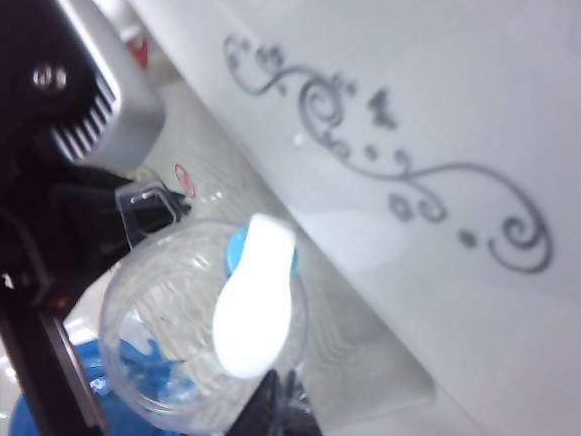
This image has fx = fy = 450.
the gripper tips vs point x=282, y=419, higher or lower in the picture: higher
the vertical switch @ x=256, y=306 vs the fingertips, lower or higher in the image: higher
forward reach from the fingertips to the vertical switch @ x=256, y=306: 3 centimeters
